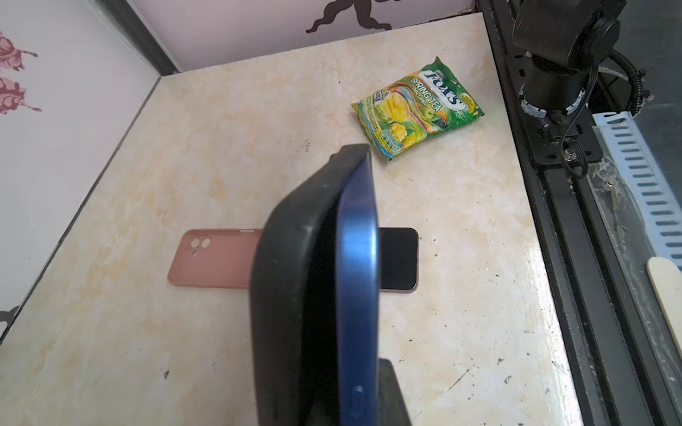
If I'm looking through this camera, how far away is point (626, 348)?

259 millimetres.

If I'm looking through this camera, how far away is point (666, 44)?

388 millimetres.

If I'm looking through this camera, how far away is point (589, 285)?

285 millimetres.

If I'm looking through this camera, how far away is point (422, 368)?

293 millimetres.

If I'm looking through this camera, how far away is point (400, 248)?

350 millimetres.

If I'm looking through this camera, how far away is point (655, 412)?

235 millimetres.

